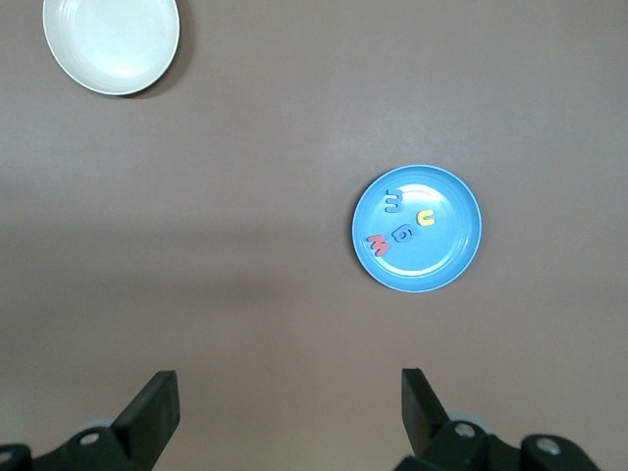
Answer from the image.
Q: Depth estimate for point (x=601, y=159), please. Report lengths in m. Leave out the unit.
A: 0.583
Q: Distance of point (x=167, y=128) relative to point (x=284, y=196)? Report lengths in m. Leave out the unit.
A: 0.211
Q: Could you estimate how far point (x=554, y=401) is from the camera? Report lengths in m. Leave out the unit.
A: 0.643
Q: From where this photo was taken, how far away is point (x=284, y=196)? Report lengths in m. Leave out the unit.
A: 0.602
Q: I want to know how far point (x=306, y=290) is from the camera. Report lengths in m. Leave out the unit.
A: 0.624
Q: What's the distance to point (x=601, y=333) from the camera position? Report lengths in m. Leave out the unit.
A: 0.623
Q: Guess how far point (x=167, y=128) is from the lens. Report lengths in m. Leave out the unit.
A: 0.590
